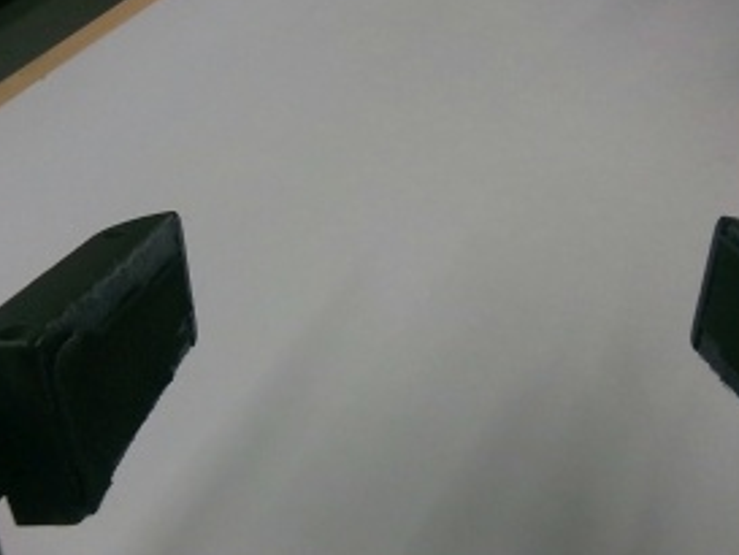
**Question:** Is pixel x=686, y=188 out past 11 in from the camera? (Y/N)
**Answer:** N

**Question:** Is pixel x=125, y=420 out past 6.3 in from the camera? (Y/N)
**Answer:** N

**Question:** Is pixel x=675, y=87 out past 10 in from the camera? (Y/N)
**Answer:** N

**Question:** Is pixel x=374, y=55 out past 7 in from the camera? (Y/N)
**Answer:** Y

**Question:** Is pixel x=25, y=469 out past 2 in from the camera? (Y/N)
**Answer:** Y

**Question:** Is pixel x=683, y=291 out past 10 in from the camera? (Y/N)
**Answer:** N

